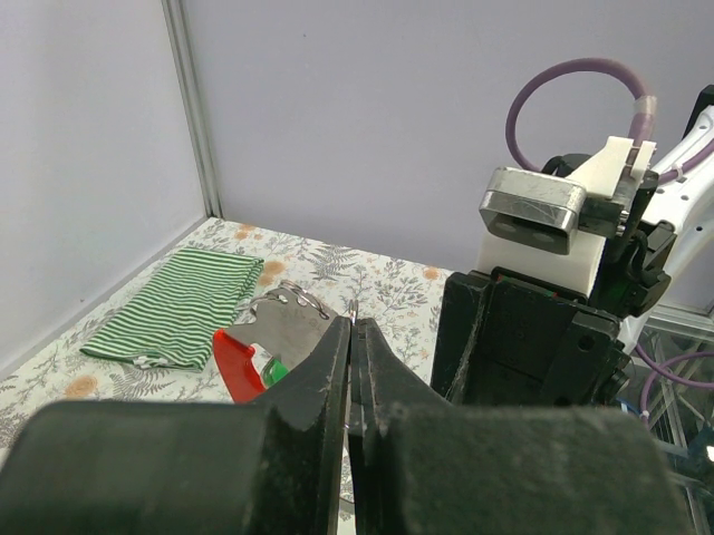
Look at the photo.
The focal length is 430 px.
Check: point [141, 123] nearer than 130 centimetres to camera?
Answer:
yes
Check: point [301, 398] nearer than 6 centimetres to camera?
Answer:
no
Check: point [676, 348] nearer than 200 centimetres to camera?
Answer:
yes
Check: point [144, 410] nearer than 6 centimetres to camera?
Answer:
yes
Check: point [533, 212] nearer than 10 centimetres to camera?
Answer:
no
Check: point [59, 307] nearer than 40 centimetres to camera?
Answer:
no
